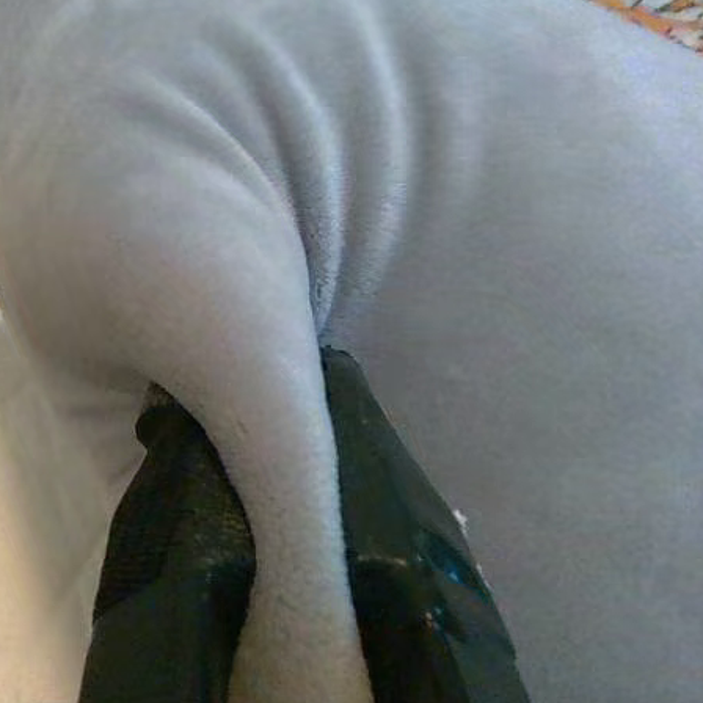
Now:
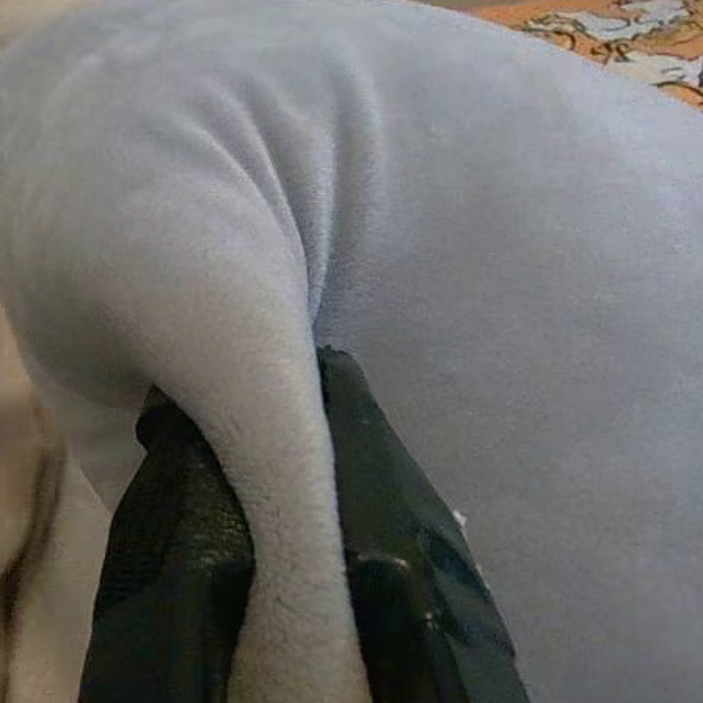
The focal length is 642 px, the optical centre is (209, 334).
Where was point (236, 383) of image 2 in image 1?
moved
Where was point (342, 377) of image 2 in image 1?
on the gripper
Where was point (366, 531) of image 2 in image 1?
on the gripper
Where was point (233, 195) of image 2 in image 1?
moved
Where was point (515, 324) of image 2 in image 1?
moved
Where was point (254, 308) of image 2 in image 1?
moved
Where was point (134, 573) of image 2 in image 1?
on the gripper
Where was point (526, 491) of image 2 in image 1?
moved
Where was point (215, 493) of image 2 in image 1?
on the gripper
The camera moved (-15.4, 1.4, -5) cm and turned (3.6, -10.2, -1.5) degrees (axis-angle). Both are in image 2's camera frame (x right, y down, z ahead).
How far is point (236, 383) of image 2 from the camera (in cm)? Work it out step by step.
In image 1: it moved, so can't triangulate
Estimated depth ≈ 6.7 cm
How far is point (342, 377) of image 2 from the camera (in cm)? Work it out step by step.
In image 1: it moves with the camera, so can't triangulate
Estimated depth ≈ 7.4 cm
